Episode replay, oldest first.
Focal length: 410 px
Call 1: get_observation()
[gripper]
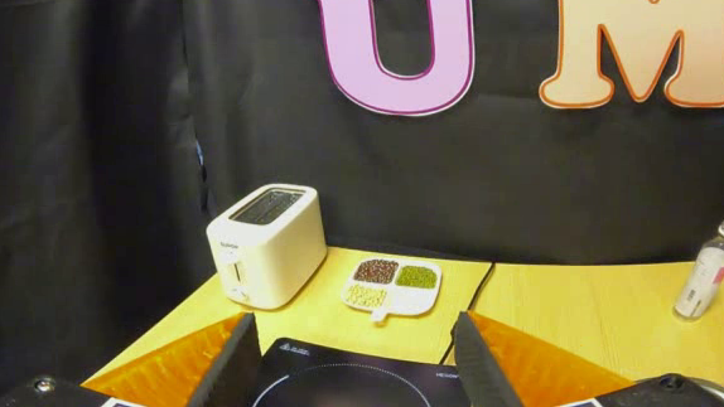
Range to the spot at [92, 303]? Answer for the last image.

63.0 cm.

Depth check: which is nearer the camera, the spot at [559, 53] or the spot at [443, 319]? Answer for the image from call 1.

The spot at [559, 53].

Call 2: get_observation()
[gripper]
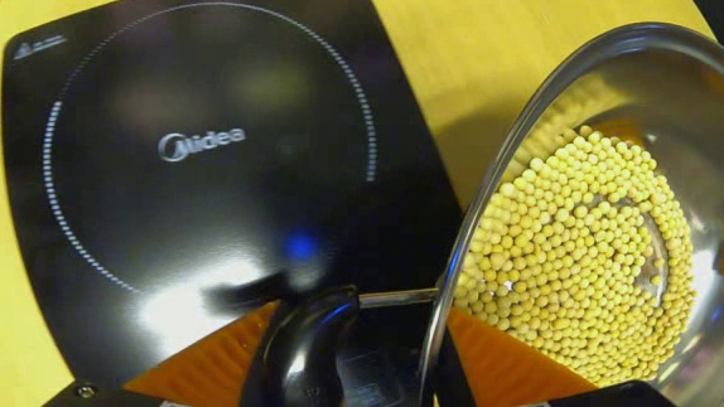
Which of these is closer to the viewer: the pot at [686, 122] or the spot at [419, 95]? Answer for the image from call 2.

The pot at [686, 122].

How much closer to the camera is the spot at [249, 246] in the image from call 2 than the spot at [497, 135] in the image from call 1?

37.1 cm.

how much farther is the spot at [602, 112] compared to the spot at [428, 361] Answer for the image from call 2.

6.6 cm.

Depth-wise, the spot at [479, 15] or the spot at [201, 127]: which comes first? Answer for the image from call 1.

The spot at [479, 15].

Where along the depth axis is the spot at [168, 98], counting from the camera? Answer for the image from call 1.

73.1 cm.

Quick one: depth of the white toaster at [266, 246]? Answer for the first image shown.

55.6 cm.

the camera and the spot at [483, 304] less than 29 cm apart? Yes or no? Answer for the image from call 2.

Yes.

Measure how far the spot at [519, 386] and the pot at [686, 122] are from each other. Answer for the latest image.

19.9 cm.

